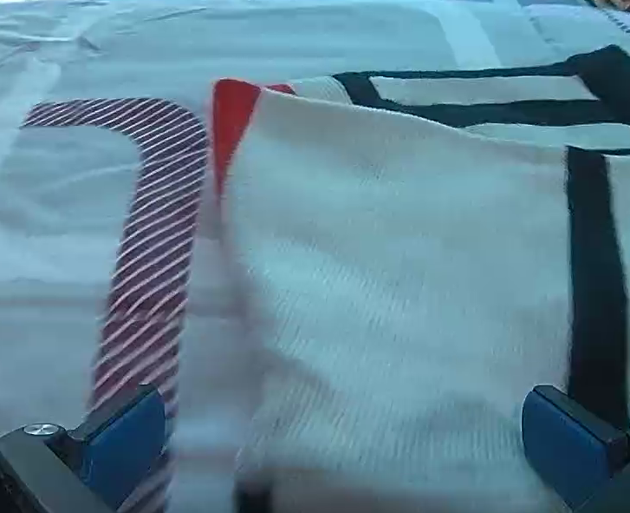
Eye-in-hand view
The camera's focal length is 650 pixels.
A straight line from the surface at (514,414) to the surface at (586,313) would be 4.8 cm long.
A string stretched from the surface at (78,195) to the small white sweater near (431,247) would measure 12.7 cm.
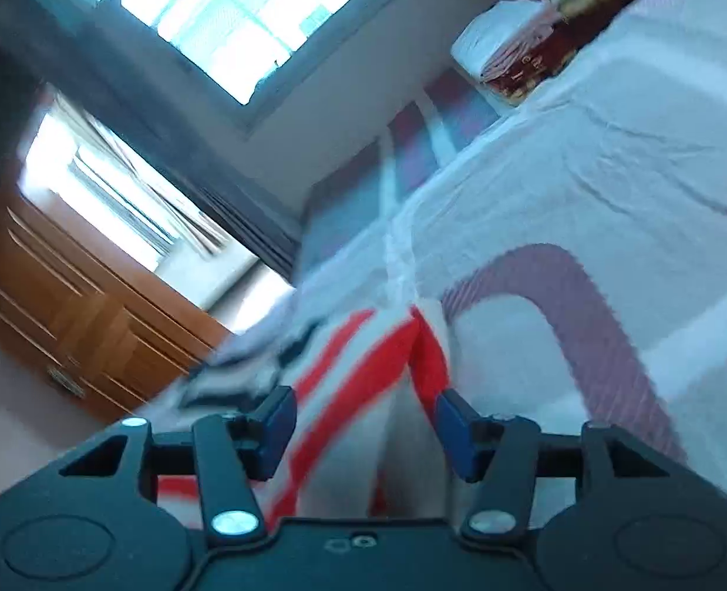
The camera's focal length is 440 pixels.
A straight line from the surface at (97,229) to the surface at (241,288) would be 141.6 cm long.
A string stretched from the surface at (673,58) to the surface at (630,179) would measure 11.3 cm.
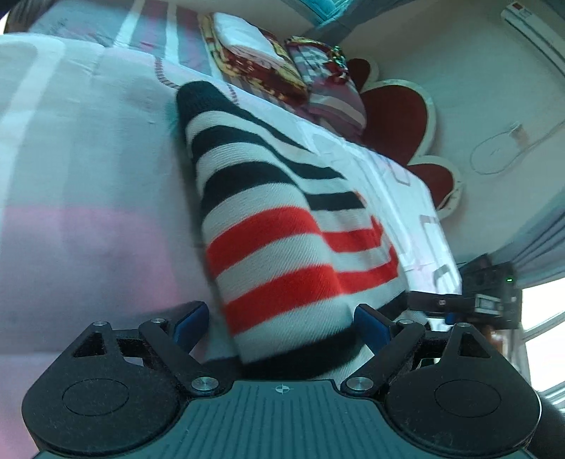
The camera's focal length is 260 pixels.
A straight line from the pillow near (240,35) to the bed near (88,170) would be 118.8 cm long.
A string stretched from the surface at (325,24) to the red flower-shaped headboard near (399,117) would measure 87.3 cm.
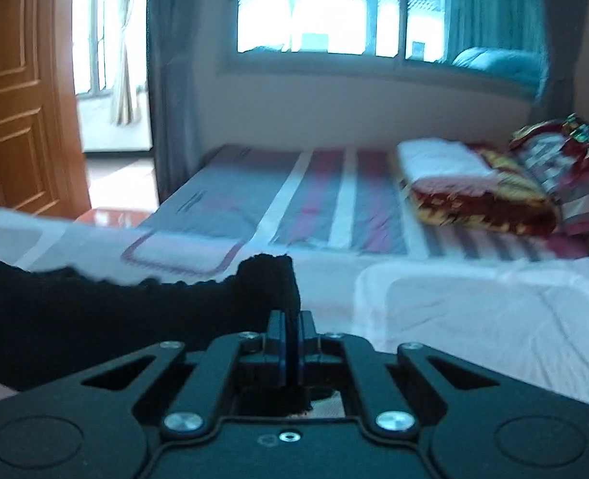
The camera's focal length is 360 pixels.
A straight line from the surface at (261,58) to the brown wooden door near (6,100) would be 141.7 cm long.
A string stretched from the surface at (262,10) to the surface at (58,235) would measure 169.1 cm.
